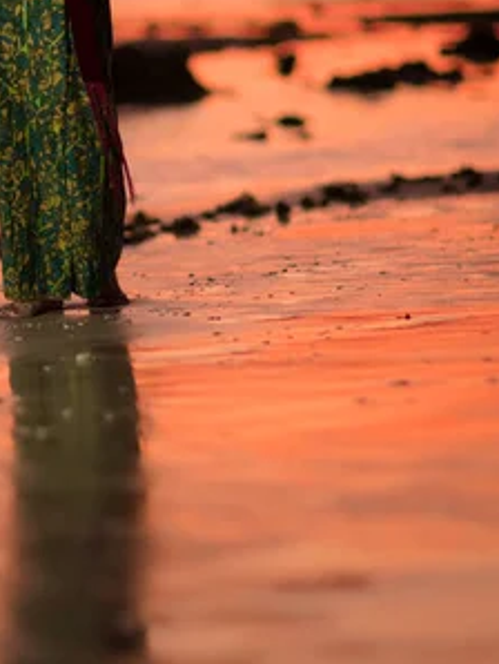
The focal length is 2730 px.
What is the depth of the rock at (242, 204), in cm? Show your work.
Edge pixels: (216, 206), (271, 209)
Real size ~ 19.2 cm
Size in pixels = sqrt((271 - 216)**2 + (209 - 206)**2) = 55 px
Depth = focal length * real size / size in pixels = 2730 * 19.2 / 55 = 953.0 cm
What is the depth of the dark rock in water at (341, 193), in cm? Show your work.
Edge pixels: (320, 194), (369, 194)
Real size ~ 17.2 cm
Size in pixels = 369 - 320 = 49 px
Depth = focal length * real size / size in pixels = 2730 * 17.2 / 49 = 958.3 cm
